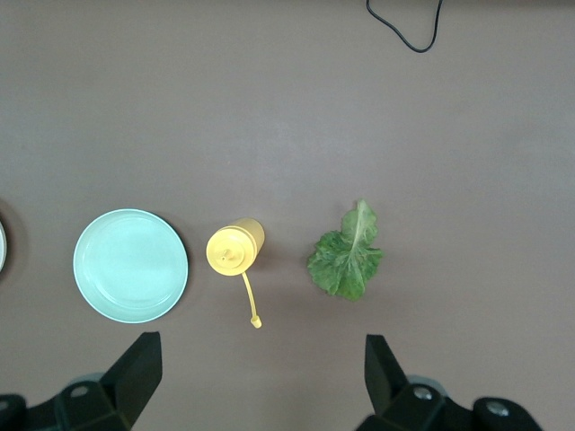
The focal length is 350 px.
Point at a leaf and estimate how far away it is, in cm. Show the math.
Position in the image: (342, 264)
Endpoints: (320, 287), (377, 230)
Size in the image = sqrt((377 - 320)^2 + (287 - 230)^2) = 81 px
Physical size: about 13.9 cm
Depth = focal length * physical size / size in the image = 350 * 13.9 / 81 = 60.1 cm
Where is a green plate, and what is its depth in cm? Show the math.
Position in the image: (130, 259)
Endpoints: (74, 266), (188, 266)
Size in the image = 188 - 74 = 114 px
Physical size: about 19.7 cm
Depth = focal length * physical size / size in the image = 350 * 19.7 / 114 = 60.5 cm
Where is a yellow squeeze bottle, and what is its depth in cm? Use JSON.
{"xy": [234, 246], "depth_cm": 43.9}
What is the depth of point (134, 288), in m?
0.609
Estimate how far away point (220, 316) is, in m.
0.618
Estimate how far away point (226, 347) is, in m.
0.621
